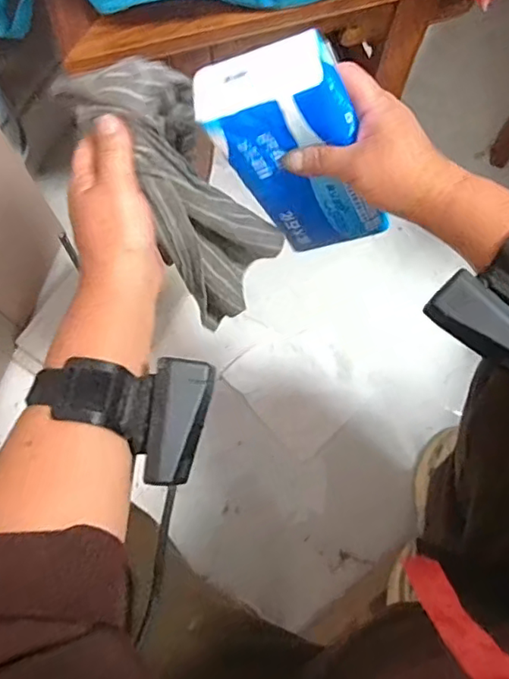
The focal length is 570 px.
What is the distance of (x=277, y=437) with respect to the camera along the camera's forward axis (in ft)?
2.580

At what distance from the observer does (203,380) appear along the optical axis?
1.109 feet

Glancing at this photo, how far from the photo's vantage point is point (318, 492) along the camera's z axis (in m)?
0.775

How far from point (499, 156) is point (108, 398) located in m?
0.819

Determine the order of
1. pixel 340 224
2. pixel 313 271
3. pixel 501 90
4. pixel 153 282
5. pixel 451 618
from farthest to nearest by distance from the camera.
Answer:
1. pixel 501 90
2. pixel 313 271
3. pixel 340 224
4. pixel 153 282
5. pixel 451 618

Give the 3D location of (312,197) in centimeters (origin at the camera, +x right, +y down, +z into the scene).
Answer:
(4.3, -10.6, 41.3)

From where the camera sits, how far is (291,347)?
0.804 m

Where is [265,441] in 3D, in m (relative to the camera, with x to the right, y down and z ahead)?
(0.015, 0.130, 0.784)

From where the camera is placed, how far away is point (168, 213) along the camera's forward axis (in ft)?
1.266

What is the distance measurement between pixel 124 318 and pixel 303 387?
48.5cm

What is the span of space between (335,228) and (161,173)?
0.146 m

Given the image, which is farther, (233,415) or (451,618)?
(233,415)

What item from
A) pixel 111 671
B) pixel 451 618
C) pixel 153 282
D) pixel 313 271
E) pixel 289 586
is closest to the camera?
pixel 111 671

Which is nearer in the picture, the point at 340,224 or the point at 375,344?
the point at 340,224

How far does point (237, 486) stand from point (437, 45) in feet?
2.568

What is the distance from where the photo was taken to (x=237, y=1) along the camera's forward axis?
1.557 feet

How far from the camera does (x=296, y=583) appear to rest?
736 mm

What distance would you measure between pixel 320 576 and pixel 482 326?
502mm

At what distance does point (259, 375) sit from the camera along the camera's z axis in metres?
0.800

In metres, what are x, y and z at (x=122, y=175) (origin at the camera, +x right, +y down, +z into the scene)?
(-0.083, -0.104, 0.350)

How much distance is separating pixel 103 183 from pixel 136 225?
0.035m

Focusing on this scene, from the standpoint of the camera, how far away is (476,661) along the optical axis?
0.890 feet

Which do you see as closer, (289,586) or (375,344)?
(289,586)
